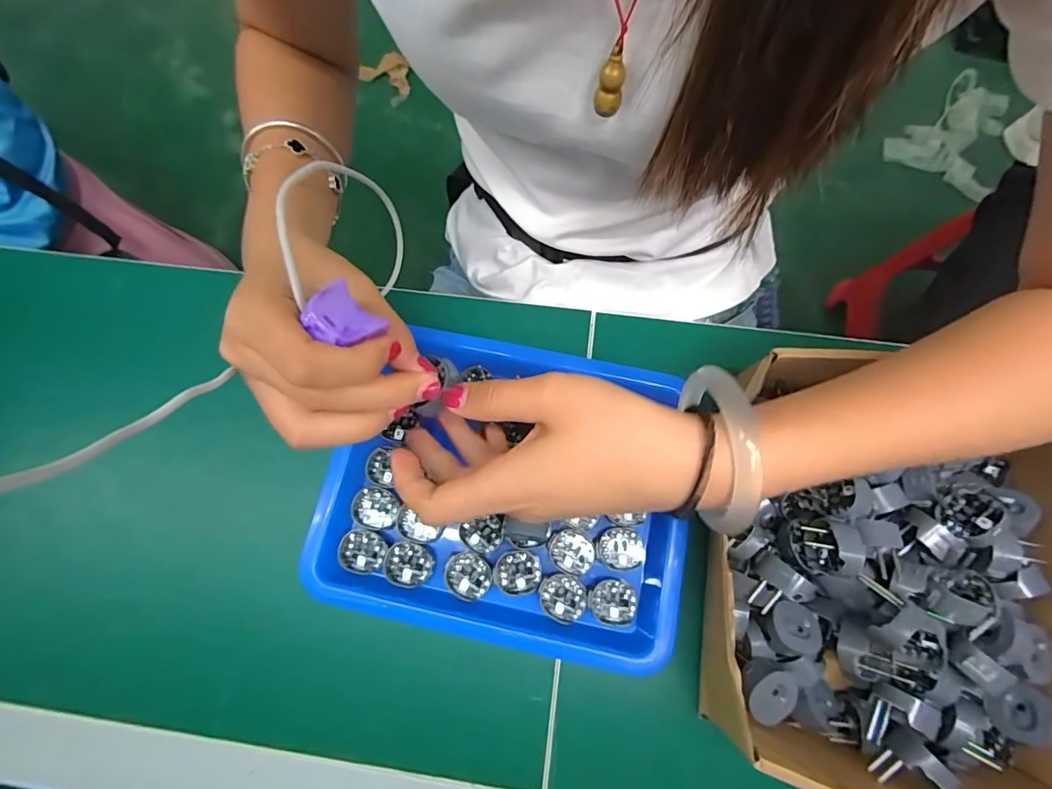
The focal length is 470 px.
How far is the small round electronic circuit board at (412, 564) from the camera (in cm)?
28.5
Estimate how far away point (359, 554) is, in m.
0.286
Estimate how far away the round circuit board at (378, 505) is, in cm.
29.5
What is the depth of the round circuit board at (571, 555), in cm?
28.7
